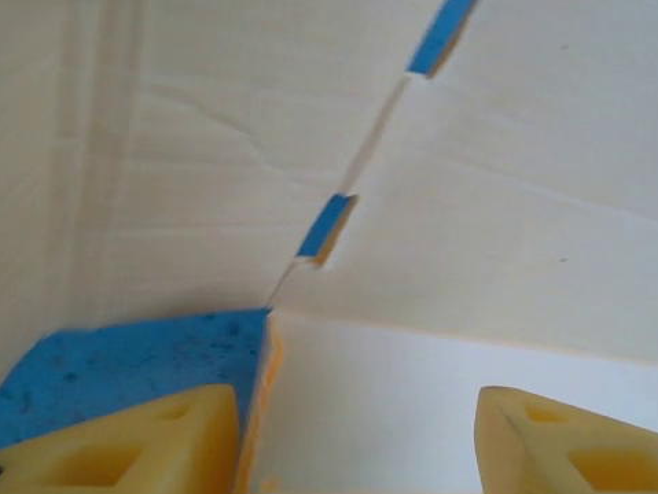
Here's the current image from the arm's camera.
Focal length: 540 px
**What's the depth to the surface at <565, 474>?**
2.5 in

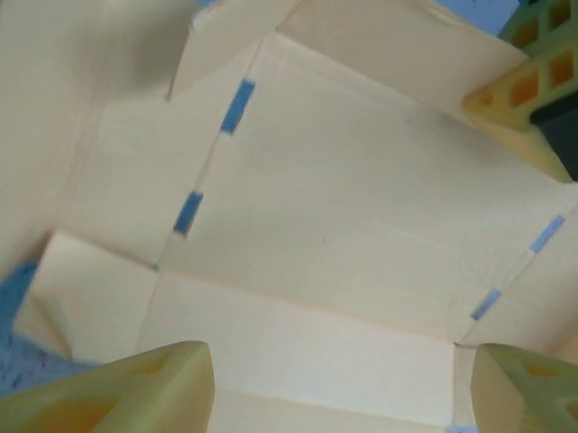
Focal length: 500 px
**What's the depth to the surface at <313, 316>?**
8.5 in

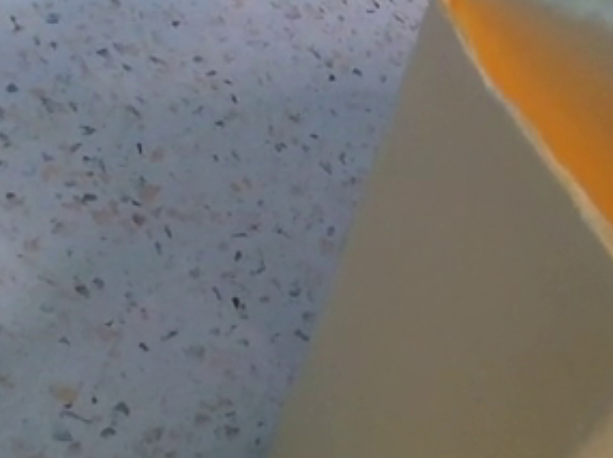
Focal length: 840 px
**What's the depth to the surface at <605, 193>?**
2.6 in

